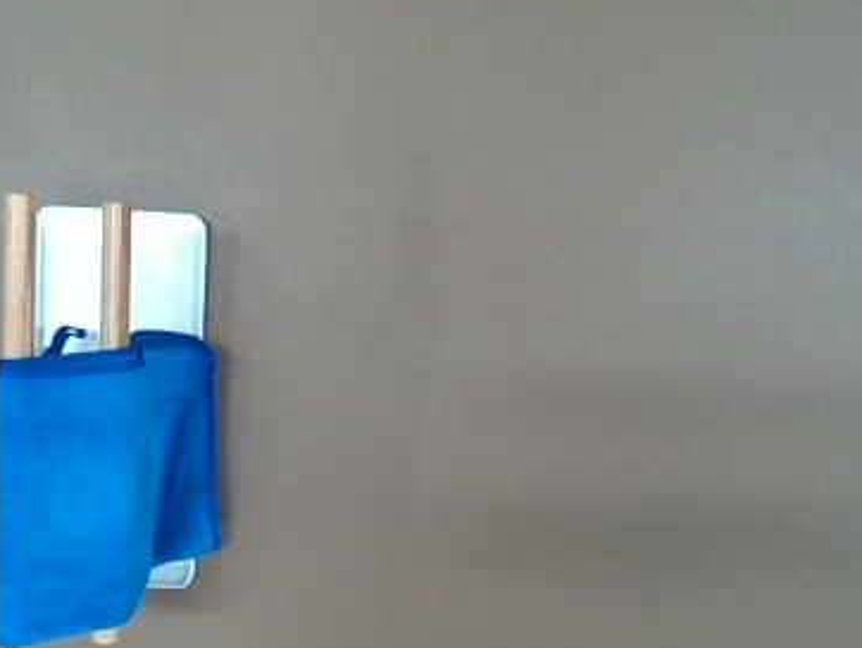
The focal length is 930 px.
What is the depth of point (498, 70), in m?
0.57
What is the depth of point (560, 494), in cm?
60.6
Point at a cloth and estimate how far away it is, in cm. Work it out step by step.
Position in the image: (101, 439)
Opposite edges: (103, 351), (103, 627)
Size in the image = 627 − 351 = 276 px
Physical size ≈ 15.1 cm
Depth = focal length × physical size ÷ size in the image = 930 × 15.1 ÷ 276 = 50.9 cm
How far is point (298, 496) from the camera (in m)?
0.60
